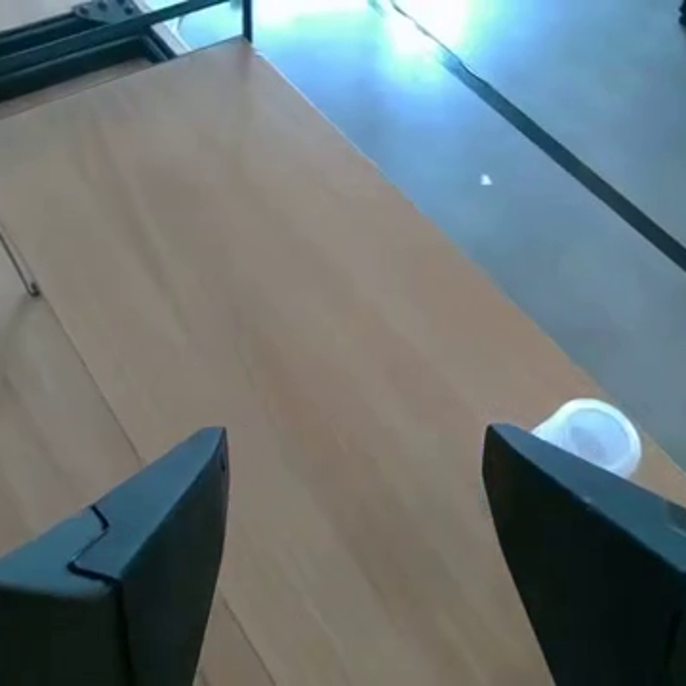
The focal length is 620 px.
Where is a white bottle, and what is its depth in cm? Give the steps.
Location: (585, 439)
Opposite edges: (555, 412), (641, 452)
Span in pixels = sqrt((641 - 555)^2 + (452 - 412)^2) = 95 px
Physical span ≈ 3.2 cm
Distance from the camera = focal length * physical span / span in pixels = 620 * 3.2 / 95 = 20.9 cm
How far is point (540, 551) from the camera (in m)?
0.09
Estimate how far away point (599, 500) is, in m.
0.07
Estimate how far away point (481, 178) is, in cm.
177.4
